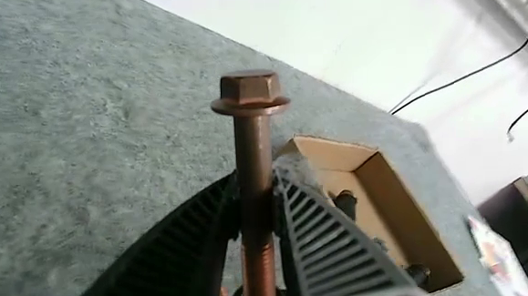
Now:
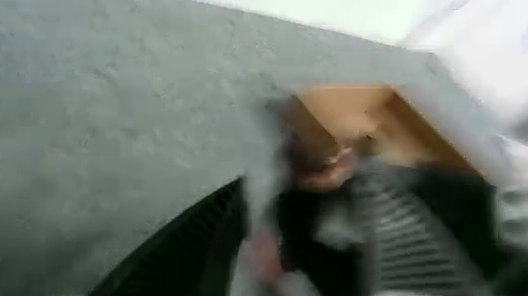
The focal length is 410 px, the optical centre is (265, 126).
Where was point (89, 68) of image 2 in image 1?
[101, 76]
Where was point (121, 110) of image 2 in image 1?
[125, 124]
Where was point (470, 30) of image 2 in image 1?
[458, 111]
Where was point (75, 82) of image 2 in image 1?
[85, 87]
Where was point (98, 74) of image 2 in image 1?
[109, 84]
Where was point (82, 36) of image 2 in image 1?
[100, 44]
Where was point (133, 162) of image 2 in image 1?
[128, 180]
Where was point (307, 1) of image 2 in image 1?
[315, 53]
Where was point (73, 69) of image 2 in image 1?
[85, 74]
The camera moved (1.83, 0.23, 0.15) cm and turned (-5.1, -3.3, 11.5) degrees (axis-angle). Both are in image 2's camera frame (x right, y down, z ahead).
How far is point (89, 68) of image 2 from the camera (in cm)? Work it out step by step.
In image 1: (101, 76)
Lens distortion: small
Corrected for the turn = (101, 76) rotated by (5.1, 3.3, -11.5) degrees = (116, 71)
Disparity in x = 116 − 89 = 27 px
Pixels from centre = 116 − 265 = -149 px
Depth = (focal length × move right − pixels from centre × move ahead) / disparity = (410 × 1.83 − (-149) × 0.15) / 27 = (750.3 − (-22.35)) / 27 = 772.65 / 27 = 28.6 cm
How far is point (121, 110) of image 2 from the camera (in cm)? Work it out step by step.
In image 1: (125, 124)
Lens distortion: small
Corrected for the turn = (125, 124) rotated by (5.1, 3.3, -11.5) degrees = (149, 113)
Disparity in x = 149 − 121 = 28 px
Pixels from centre = 149 − 265 = -116 px
Depth = (focal length × move right − pixels from centre × move ahead) / disparity = (410 × 1.83 − (-116) × 0.15) / 28 = (750.3 − (-17.4)) / 28 = 767.7 / 28 = 27.4 cm
